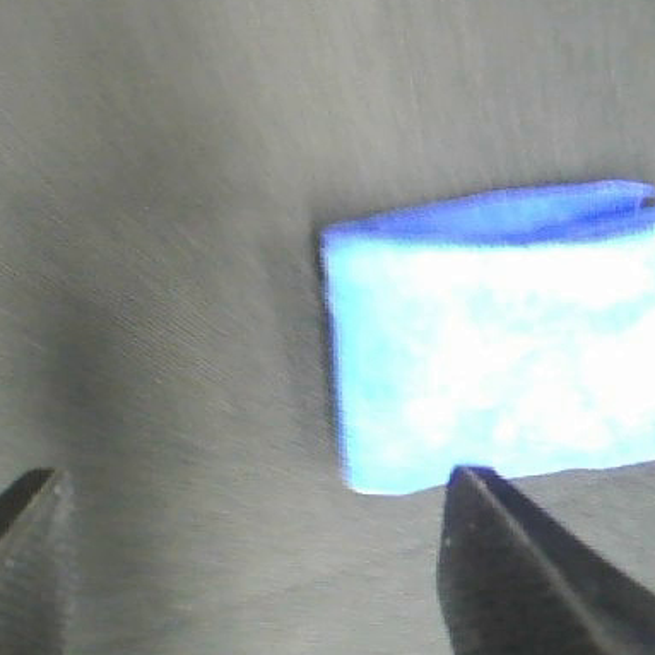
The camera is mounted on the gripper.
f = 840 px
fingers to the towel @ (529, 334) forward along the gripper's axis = 21.5 cm.
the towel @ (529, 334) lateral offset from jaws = 11.4 cm right.
